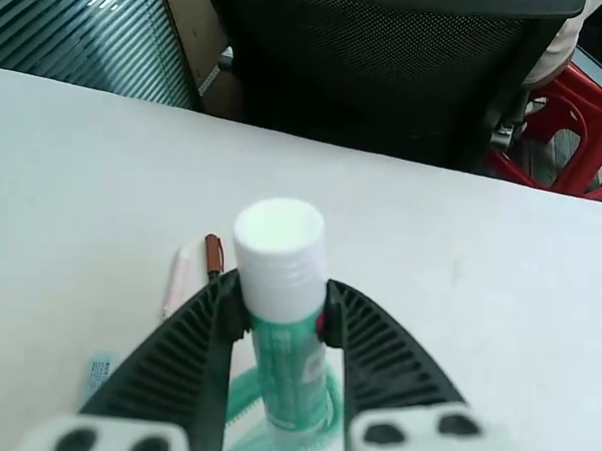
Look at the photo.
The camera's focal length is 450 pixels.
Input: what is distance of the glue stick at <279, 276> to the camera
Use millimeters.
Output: 120 mm
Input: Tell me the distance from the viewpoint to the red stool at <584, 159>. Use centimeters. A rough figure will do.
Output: 126 cm
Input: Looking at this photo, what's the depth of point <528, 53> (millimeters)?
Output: 527 mm
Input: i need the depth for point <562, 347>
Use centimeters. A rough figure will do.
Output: 39 cm
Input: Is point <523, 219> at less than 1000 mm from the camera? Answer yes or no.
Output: Yes
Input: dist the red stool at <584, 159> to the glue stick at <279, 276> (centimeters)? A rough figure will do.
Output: 140 cm
